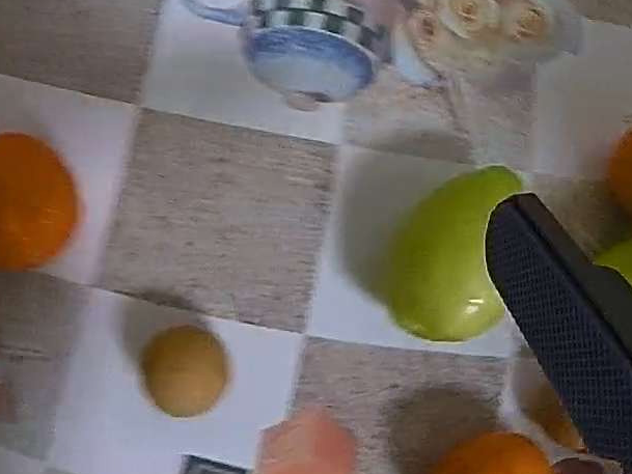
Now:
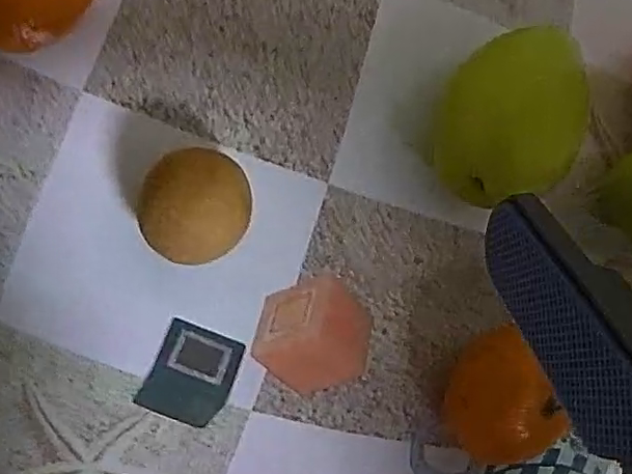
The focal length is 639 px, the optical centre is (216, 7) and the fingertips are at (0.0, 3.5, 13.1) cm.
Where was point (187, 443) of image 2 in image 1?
out of view
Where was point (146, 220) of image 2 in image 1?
[151, 384]
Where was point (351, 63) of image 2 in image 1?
[314, 230]
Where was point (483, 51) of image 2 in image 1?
[438, 194]
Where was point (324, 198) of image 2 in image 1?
[302, 347]
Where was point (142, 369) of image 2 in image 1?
out of view
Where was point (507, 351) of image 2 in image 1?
[488, 449]
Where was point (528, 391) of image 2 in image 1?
out of view
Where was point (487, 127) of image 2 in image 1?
[446, 263]
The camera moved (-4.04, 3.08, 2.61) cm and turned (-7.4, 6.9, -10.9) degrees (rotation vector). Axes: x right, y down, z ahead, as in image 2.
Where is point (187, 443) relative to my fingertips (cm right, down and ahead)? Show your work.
In image 1: out of view, so can't triangulate
Depth by eye ≈ 12.8 cm
Right of the camera ≈ -0.7 cm
Down from the camera ≈ 10.5 cm
Offset = (right, down, depth) - fingertips = (-0.7, 10.5, 12.8) - (0.0, 3.5, 13.1) = (-0.7, 7.0, -0.3) cm
Between the fingers? no
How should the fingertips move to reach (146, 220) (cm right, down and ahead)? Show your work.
In image 1: (151, 384)
Lens distortion: too large to triangulate
Depth by eye ≈ 13.2 cm
Right of the camera ≈ -1.5 cm
Down from the camera ≈ 4.6 cm
Offset = (right, down, depth) - fingertips = (-1.5, 4.6, 13.2) - (0.0, 3.5, 13.1) = (-1.5, 1.1, 0.1) cm
Between the fingers? maybe
